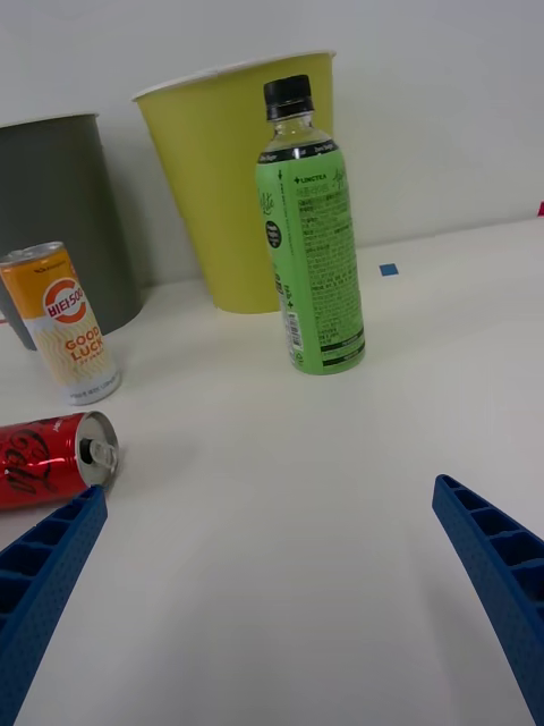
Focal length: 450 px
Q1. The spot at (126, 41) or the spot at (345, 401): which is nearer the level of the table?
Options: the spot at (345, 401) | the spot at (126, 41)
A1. the spot at (345, 401)

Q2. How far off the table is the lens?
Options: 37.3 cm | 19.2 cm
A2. 19.2 cm

